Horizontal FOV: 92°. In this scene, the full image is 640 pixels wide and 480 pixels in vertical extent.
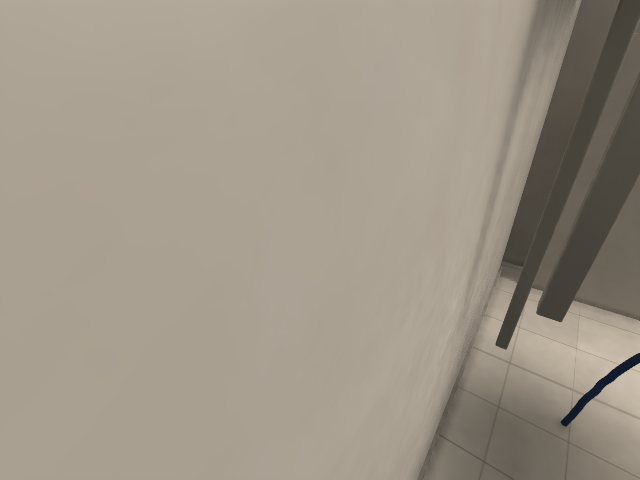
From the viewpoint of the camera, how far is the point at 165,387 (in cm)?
10.5

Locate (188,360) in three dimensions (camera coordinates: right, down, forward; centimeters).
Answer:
(-4.7, 4.3, 11.0)

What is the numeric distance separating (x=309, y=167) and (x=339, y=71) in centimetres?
4.4

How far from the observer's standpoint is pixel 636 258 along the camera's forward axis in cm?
177.5

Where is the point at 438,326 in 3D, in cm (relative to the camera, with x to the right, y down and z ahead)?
(22.8, 16.7, 58.9)

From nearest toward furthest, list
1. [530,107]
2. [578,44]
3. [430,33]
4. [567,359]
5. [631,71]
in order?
1. [430,33]
2. [530,107]
3. [631,71]
4. [578,44]
5. [567,359]

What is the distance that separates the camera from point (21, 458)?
0.248 feet

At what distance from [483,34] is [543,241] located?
1.03 meters

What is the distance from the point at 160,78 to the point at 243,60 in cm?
2.8

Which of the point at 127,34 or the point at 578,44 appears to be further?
the point at 578,44

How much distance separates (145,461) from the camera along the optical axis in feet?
0.35

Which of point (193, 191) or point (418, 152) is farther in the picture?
point (418, 152)

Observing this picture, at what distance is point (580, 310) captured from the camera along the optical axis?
203.7 centimetres

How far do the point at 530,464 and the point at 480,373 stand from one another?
44.7cm

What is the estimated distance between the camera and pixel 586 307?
2.05m

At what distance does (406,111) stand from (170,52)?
16.1 cm

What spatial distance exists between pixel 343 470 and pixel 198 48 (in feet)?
1.25

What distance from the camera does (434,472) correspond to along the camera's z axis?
140.0cm

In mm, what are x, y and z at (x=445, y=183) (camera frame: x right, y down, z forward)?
(137, -62, 335)

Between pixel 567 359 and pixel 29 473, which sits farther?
pixel 567 359

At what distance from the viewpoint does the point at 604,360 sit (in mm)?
1745

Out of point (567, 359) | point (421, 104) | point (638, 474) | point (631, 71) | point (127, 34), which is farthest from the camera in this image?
point (567, 359)

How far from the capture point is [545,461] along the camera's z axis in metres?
1.39
